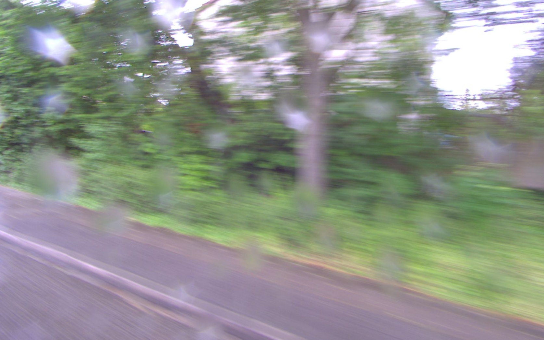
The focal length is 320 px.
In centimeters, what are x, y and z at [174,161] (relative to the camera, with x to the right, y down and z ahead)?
(-236, -21, 775)

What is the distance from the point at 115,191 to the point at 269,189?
3564 millimetres

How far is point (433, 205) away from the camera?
5.66 m

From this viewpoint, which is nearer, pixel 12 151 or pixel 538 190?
pixel 538 190

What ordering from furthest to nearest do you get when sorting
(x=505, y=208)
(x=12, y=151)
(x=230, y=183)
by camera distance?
(x=12, y=151), (x=230, y=183), (x=505, y=208)

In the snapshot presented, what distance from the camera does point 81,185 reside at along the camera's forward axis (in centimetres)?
808

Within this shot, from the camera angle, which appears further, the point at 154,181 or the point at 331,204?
the point at 154,181

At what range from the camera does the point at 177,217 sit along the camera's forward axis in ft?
22.3

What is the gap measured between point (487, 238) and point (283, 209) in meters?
3.62

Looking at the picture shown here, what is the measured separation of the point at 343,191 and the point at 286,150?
179cm

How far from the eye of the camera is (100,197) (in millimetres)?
7697

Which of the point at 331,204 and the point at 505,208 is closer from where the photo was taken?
the point at 505,208

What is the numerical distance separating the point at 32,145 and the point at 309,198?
9326mm

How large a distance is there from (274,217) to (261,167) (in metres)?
2.14

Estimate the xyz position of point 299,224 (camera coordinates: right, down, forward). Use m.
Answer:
(0.45, 0.88, 5.34)

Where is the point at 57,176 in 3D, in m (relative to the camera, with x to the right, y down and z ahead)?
(-5.64, 0.18, 8.42)

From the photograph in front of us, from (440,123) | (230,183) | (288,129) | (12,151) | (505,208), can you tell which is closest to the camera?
(505,208)

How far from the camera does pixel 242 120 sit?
796 cm

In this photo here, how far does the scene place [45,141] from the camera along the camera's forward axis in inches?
379

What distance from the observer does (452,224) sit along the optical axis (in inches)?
242

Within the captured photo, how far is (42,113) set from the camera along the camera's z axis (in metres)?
9.24

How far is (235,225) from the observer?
6.00 metres

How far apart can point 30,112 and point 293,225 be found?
854cm
